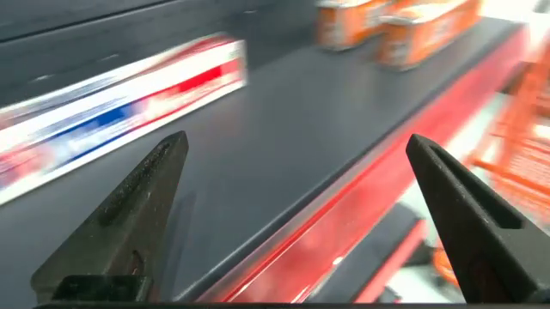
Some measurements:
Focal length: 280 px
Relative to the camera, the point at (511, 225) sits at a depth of 8.0 cm.
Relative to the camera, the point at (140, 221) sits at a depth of 8.3 cm.
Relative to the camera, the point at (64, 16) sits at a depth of 23.9 cm.
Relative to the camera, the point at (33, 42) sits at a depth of 23.3 cm.
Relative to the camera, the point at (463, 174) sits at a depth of 9.7 cm.
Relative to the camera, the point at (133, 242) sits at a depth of 7.9 cm.
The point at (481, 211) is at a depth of 8.3 cm.
